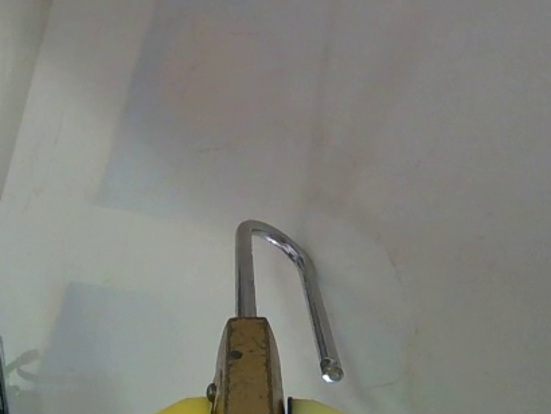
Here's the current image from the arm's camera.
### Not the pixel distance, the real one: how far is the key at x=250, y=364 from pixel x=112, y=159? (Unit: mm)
241

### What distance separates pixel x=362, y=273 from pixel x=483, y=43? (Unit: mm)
57

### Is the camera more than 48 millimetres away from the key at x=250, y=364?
Yes.

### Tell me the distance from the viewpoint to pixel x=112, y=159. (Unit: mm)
301

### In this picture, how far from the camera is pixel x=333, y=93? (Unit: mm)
154

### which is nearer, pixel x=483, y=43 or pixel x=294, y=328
pixel x=483, y=43

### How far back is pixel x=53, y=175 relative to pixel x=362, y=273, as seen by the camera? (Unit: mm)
282

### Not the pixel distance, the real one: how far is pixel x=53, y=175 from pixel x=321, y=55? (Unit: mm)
314

